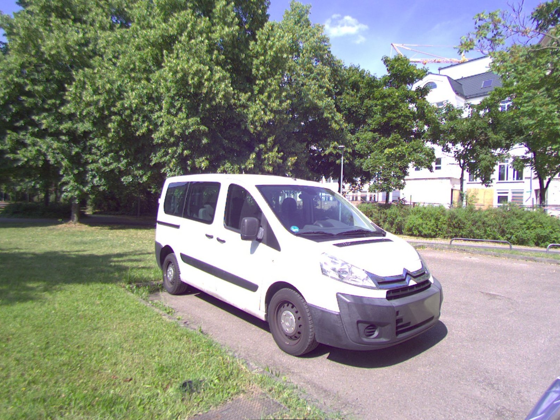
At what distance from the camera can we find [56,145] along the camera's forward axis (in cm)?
1461

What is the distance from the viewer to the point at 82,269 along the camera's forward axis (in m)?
6.48

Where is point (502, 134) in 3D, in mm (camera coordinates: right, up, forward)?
(10703, 3506, 16443)

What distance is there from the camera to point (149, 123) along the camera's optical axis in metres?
12.3

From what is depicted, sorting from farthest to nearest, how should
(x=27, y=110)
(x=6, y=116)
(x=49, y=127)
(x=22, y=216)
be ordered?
(x=22, y=216), (x=6, y=116), (x=27, y=110), (x=49, y=127)

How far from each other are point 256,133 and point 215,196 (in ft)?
28.7

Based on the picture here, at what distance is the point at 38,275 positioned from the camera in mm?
5676

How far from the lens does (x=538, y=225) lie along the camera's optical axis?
15347 millimetres

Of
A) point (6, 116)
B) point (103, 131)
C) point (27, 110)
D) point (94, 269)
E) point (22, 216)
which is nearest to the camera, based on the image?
point (94, 269)

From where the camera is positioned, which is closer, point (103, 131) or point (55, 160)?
point (103, 131)

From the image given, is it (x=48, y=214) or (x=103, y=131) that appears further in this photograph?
(x=48, y=214)

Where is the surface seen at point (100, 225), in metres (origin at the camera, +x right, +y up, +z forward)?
(-9.54, -0.80, 18.72)

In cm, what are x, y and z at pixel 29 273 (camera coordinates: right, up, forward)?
(-402, -99, 571)

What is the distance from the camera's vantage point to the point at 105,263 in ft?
23.9

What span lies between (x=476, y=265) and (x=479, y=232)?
851 cm

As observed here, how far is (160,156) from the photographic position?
1258 cm

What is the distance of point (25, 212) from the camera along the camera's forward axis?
22285 millimetres

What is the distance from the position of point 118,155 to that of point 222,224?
1151cm

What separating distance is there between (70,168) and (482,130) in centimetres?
1976

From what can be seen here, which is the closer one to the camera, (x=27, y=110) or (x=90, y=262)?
(x=90, y=262)

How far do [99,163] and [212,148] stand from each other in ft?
20.6

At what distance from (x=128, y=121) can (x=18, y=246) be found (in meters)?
5.26

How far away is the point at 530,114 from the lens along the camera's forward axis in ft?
48.1
